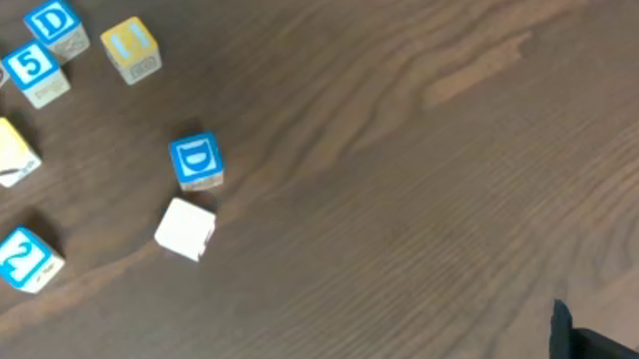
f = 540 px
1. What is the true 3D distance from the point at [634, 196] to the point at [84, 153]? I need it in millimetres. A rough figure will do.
425 millimeters
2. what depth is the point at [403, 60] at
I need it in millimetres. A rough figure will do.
451 millimeters
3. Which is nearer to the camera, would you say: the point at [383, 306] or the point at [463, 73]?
The point at [383, 306]
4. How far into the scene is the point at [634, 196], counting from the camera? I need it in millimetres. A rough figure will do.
444 millimeters
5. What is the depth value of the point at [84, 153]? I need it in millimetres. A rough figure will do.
385 millimeters
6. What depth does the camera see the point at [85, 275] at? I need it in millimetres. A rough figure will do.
360 millimeters
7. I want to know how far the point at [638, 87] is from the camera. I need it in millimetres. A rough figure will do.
476 millimeters
